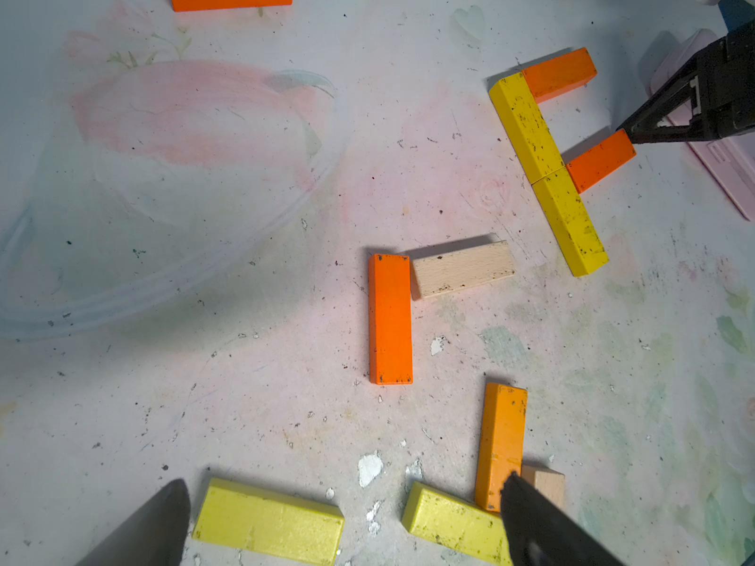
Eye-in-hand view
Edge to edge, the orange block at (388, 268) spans 31mm.
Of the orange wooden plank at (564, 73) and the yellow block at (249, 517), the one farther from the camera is the orange wooden plank.
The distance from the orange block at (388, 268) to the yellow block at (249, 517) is 175mm.
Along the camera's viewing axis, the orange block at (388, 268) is 232mm out.
